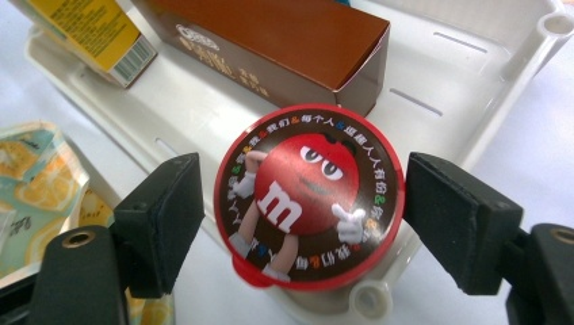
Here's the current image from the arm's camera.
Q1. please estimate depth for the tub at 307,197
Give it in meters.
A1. It's about 0.084 m away.

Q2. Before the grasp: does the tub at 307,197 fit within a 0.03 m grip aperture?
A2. no

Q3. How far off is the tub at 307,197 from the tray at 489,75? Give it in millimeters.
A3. 164 mm or so.

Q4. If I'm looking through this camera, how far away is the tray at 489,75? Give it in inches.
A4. Roughly 7.0 in.

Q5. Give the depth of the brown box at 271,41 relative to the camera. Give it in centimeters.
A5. Somewhere near 15.1 cm.

